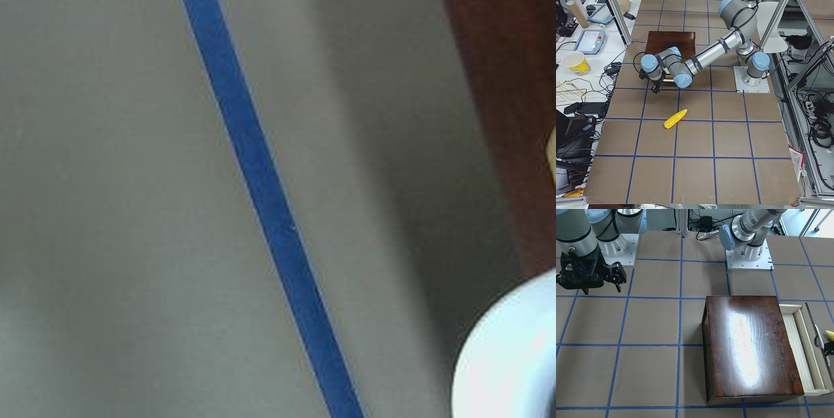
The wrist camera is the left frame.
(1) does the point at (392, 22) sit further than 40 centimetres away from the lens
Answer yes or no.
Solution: No.
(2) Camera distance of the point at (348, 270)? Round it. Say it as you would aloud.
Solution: Twenty-eight centimetres.
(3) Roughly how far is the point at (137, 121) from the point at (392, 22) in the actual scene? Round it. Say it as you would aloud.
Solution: Eight centimetres.
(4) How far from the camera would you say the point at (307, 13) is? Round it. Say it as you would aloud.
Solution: Twenty-seven centimetres.
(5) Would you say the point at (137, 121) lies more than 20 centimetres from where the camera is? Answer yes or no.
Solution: Yes.
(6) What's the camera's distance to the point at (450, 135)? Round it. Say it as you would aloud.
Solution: Twenty-nine centimetres.
